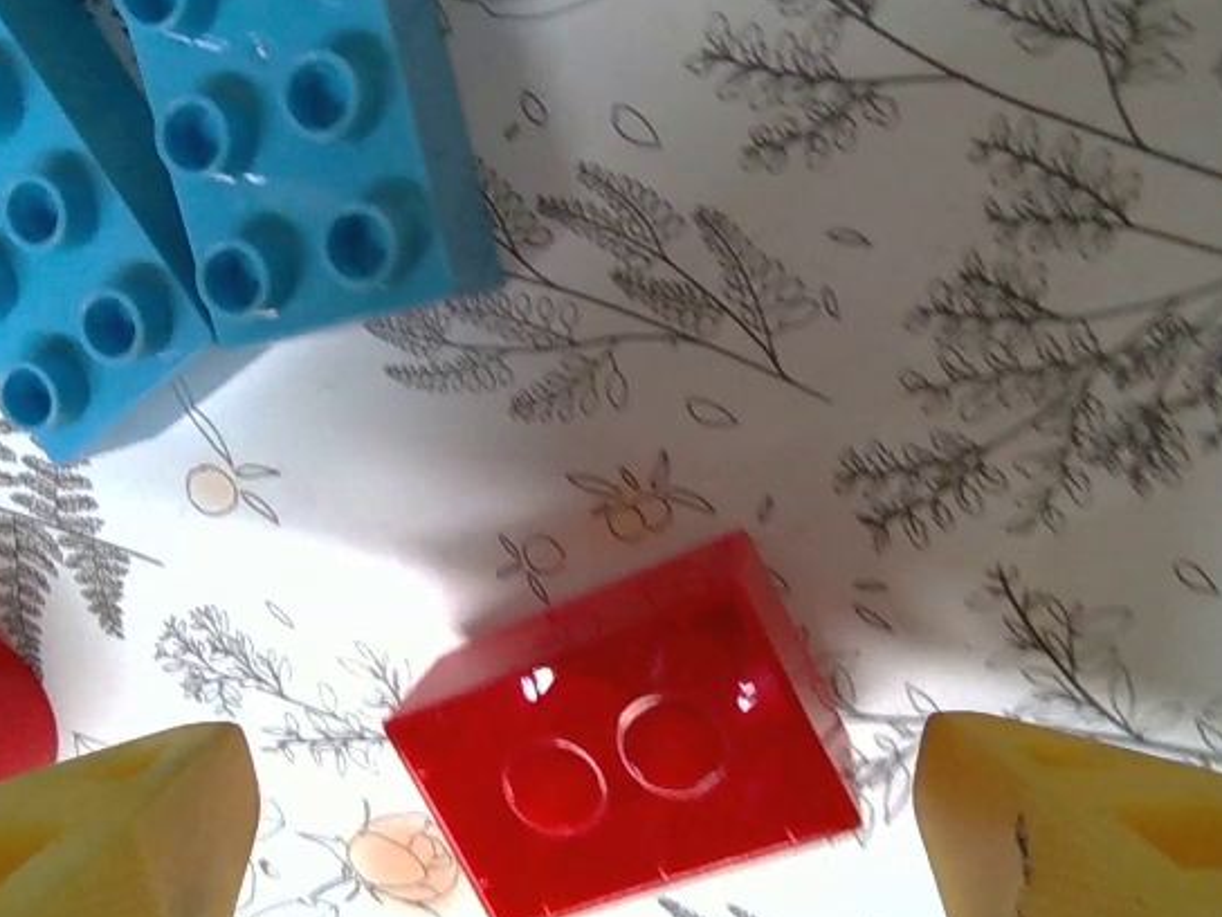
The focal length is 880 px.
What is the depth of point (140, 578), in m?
0.139
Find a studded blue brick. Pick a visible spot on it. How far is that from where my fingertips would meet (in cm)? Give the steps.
Where the fingertips would meet: at (586, 758), depth ≈ 9.3 cm
Studded blue brick: at (277, 3), depth ≈ 9.5 cm
Forward = object depth − fingertip depth = 9.5 − 9.3 = 0.2 cm
Right of the fingertips ≈ -3.4 cm
Down from the fingertips ≈ -8.2 cm
Straight-line distance = √(forward² + right² + down²) = √(0.2² + (-3.4)² + (-8.2)²) = 8.9 cm
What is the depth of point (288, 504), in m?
0.130
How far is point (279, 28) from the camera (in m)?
0.096
